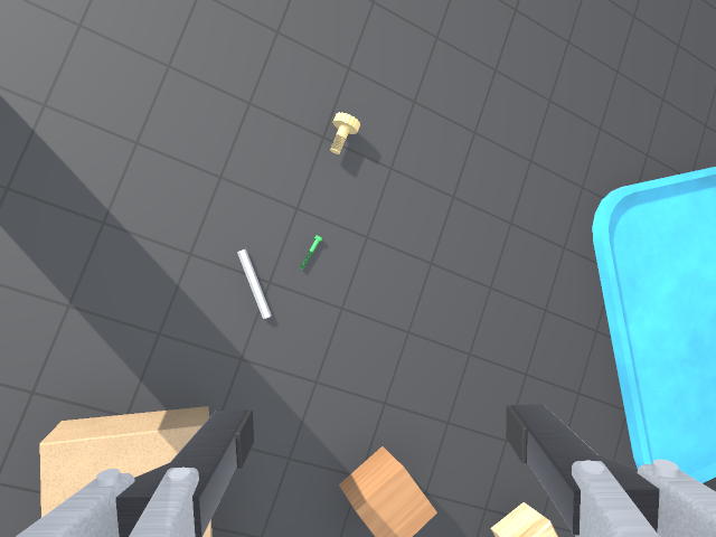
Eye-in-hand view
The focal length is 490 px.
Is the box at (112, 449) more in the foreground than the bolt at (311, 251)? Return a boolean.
True
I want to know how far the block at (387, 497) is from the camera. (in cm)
It's roughly 32.9 cm from the lens.
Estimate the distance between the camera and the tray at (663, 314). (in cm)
It's 45.4 cm away.
